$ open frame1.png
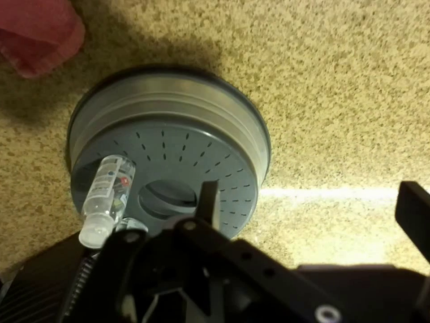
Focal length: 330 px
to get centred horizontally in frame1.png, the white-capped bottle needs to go right.
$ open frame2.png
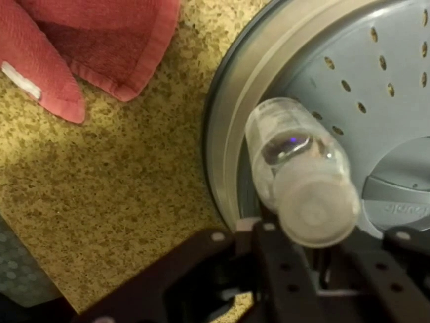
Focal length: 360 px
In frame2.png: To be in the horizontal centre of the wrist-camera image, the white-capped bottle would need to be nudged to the left.
